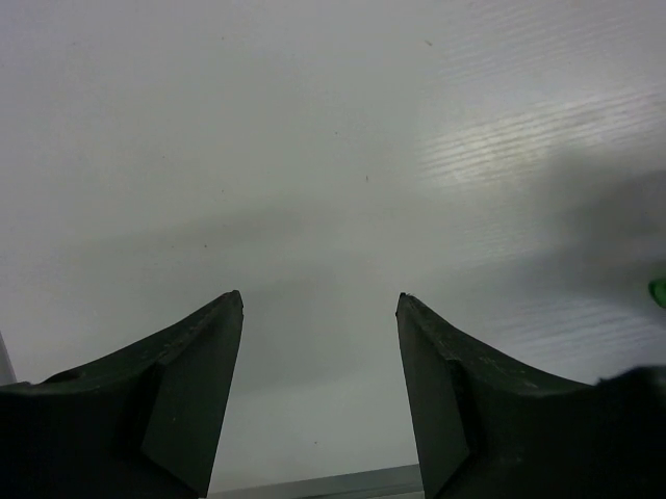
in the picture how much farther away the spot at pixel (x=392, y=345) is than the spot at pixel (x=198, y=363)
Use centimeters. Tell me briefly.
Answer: by 18cm
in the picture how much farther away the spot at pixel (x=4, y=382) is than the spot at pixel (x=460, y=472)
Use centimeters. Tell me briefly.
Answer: by 24cm
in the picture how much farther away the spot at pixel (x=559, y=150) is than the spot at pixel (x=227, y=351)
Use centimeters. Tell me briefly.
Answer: by 13cm
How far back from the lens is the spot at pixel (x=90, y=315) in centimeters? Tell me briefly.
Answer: I'd estimate 31cm.
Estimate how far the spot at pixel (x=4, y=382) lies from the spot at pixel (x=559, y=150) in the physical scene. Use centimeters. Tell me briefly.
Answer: I get 44cm.
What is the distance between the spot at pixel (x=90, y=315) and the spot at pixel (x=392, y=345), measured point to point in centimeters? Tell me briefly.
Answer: I'd say 23cm.
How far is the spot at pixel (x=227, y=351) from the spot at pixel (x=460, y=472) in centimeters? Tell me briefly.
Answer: My estimate is 8cm.
